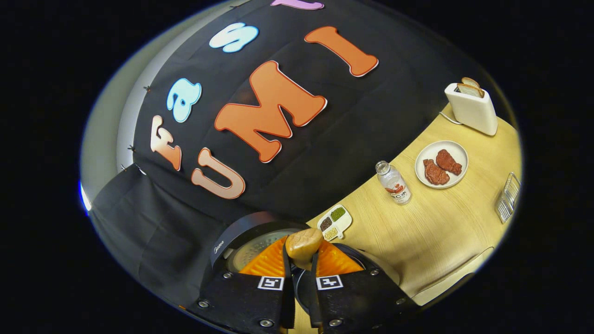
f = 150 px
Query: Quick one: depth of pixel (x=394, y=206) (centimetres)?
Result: Looks like 41.0 centimetres.
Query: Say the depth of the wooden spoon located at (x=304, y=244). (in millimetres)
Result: Estimated at 103 millimetres.
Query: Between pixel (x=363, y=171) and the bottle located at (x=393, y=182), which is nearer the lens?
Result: the bottle located at (x=393, y=182)
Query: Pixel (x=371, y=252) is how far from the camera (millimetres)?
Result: Its depth is about 348 millimetres.
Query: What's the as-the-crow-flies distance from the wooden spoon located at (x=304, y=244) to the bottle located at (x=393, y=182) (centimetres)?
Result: Around 34.2 centimetres, point to point.
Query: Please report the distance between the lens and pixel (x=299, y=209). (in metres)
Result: The depth is 0.767 metres.
